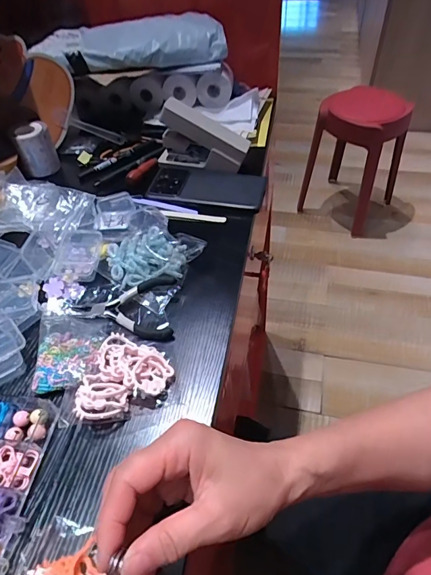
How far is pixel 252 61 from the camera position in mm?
788

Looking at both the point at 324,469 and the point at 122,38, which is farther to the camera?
the point at 122,38

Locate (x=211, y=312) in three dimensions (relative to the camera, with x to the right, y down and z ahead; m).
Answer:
(-0.005, 0.026, 0.421)

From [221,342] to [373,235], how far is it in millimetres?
1252

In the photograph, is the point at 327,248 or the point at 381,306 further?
the point at 327,248

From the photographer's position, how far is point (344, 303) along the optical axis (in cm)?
130.4

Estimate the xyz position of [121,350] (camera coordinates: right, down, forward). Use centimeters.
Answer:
(-8.8, 5.9, 37.1)

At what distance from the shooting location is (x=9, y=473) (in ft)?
1.025

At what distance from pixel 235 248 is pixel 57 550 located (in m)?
0.341

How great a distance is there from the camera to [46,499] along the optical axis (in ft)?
1.006

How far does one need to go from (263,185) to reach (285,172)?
3.991 feet

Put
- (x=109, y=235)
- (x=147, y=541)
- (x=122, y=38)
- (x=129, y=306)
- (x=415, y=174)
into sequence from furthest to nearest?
(x=415, y=174), (x=122, y=38), (x=109, y=235), (x=129, y=306), (x=147, y=541)

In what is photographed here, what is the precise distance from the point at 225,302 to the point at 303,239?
1125mm

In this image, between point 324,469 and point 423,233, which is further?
point 423,233

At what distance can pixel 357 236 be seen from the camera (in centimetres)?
146.7

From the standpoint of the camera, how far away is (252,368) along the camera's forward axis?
1.181 meters

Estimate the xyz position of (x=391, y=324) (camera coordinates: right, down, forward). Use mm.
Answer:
(547, 114, 1232)

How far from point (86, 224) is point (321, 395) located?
879mm

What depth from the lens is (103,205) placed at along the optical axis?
54.3 cm

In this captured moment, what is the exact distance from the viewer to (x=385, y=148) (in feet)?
4.601

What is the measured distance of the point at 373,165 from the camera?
1.329m

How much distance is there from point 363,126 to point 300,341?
68.3 centimetres

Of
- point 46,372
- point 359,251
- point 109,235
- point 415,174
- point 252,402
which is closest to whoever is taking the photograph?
point 46,372
